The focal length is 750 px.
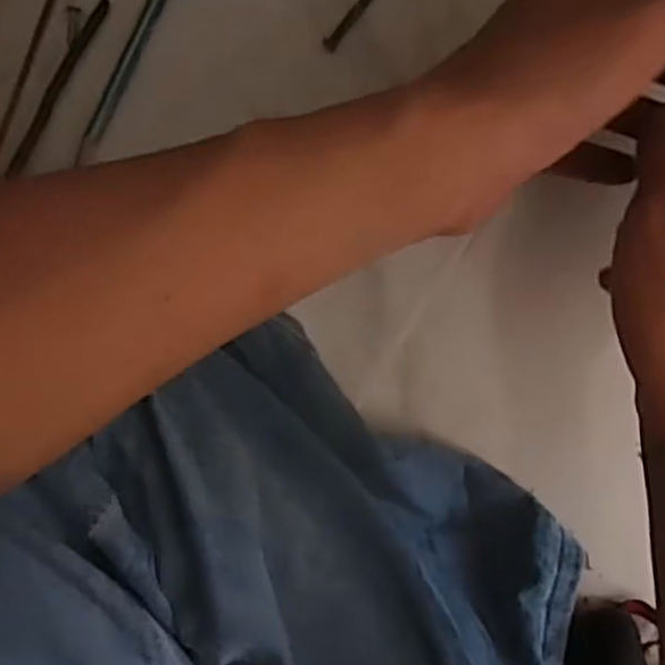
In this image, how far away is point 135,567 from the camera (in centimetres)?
25.6

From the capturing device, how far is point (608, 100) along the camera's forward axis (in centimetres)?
25.1

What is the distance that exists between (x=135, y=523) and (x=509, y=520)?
0.190 meters

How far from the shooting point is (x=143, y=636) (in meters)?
0.269

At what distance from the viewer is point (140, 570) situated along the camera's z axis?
0.258 meters

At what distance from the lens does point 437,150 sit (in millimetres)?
239

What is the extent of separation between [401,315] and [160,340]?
7.31 inches

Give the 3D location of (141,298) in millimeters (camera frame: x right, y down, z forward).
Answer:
(-51, -9, 201)

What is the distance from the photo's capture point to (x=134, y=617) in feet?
0.862

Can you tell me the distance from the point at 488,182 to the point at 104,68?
0.673ft

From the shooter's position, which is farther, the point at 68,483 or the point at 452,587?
the point at 452,587

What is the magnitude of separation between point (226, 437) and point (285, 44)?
0.618ft

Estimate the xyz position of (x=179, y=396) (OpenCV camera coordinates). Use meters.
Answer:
(-0.058, 0.024, 0.281)

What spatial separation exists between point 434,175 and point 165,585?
177 mm

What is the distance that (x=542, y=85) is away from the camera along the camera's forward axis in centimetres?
24.0

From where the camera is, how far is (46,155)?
36.1 cm

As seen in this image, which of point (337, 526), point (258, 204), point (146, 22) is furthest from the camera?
point (146, 22)

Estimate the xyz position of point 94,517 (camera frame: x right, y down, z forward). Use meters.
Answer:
(-0.080, 0.062, 0.249)

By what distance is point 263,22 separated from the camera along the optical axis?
0.355 m

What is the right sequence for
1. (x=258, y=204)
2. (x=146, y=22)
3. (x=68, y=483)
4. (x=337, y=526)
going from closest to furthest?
(x=258, y=204) → (x=68, y=483) → (x=337, y=526) → (x=146, y=22)

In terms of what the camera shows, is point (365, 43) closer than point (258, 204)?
No

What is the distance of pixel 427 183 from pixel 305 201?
4.5 centimetres

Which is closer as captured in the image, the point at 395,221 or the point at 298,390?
the point at 395,221
